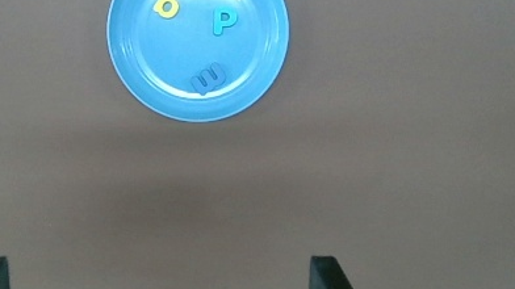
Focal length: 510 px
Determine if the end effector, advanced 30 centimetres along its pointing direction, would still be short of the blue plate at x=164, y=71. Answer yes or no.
yes
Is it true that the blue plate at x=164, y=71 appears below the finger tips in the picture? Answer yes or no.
no
